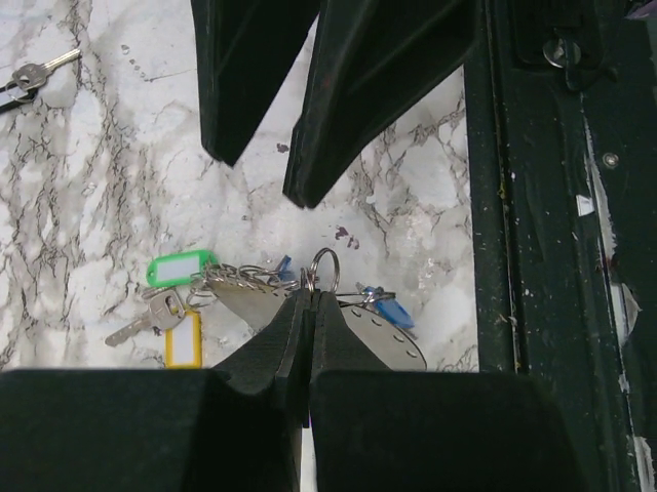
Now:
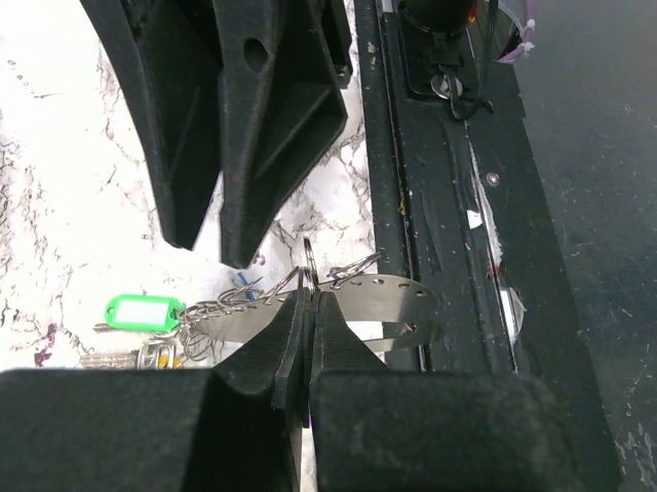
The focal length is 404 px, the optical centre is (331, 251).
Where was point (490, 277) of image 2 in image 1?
[599, 270]
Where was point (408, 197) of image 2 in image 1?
[509, 180]
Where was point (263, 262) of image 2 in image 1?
[357, 246]
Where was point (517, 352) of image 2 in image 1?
[627, 354]
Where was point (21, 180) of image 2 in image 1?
[136, 162]
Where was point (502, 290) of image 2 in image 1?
[613, 286]
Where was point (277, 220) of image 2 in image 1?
[372, 204]
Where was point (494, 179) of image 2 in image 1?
[612, 161]
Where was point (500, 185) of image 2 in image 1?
[619, 167]
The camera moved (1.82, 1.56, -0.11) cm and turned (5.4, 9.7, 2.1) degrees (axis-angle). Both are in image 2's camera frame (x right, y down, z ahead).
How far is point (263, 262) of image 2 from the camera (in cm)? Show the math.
In image 1: (357, 246)
Lens distortion: small
Corrected for the turn = (357, 246) rotated by (-5.4, -9.7, -2.1) degrees = (289, 285)
Shift in x = 289 - 263 = 26 px
Pixels from centre = 289 - 331 = -42 px
Depth = (focal length * move right - pixels from centre * move ahead) / shift = (404 * 1.82 - (-42) * (-0.11)) / 26 = (735.28 - 4.62) / 26 = 730.66 / 26 = 28.1 cm
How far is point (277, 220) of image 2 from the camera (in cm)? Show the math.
In image 1: (372, 204)
Lens distortion: small
Corrected for the turn = (372, 204) rotated by (-5.4, -9.7, -2.1) degrees = (302, 242)
Shift in x = 302 - 277 = 25 px
Pixels from centre = 302 - 331 = -29 px
Depth = (focal length * move right - pixels from centre * move ahead) / shift = (404 * 1.82 - (-29) * (-0.11)) / 25 = (735.28 - 3.19) / 25 = 732.09 / 25 = 29.3 cm
